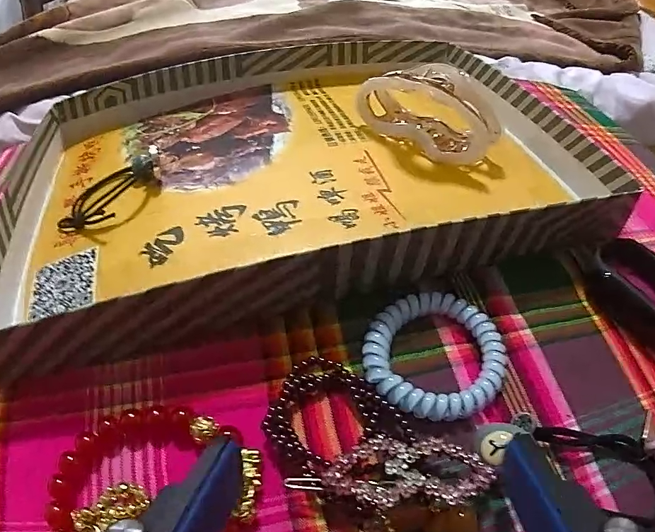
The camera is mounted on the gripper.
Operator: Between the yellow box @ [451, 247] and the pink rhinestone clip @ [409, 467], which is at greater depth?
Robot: the yellow box
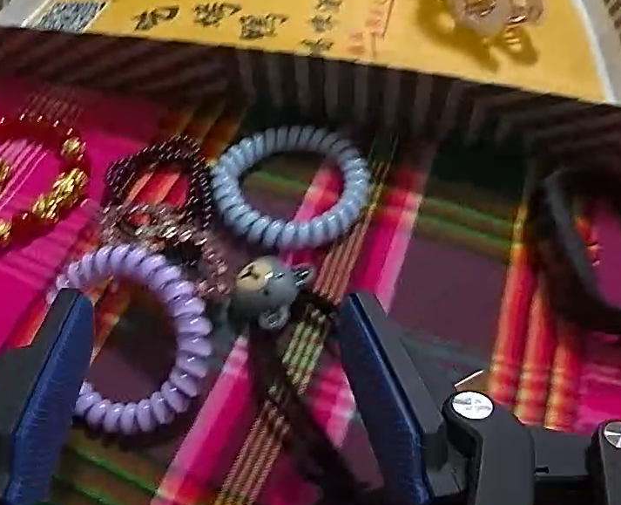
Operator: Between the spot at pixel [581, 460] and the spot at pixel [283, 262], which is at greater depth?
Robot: the spot at pixel [283, 262]
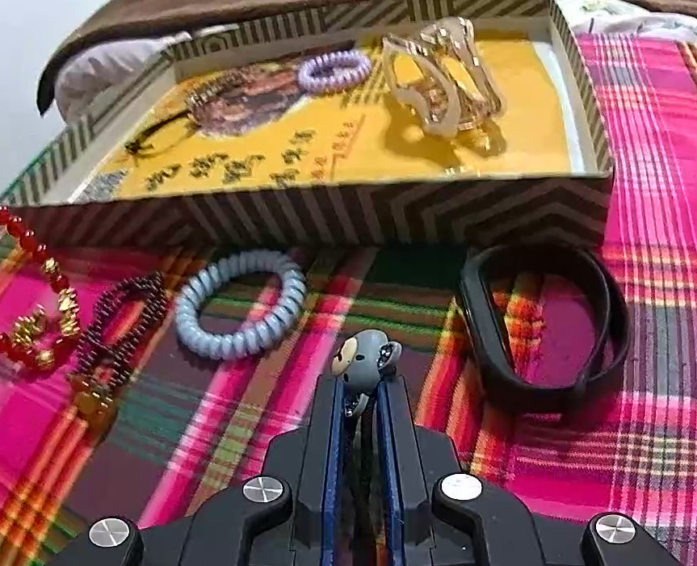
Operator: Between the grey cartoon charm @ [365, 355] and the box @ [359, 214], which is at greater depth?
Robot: the box
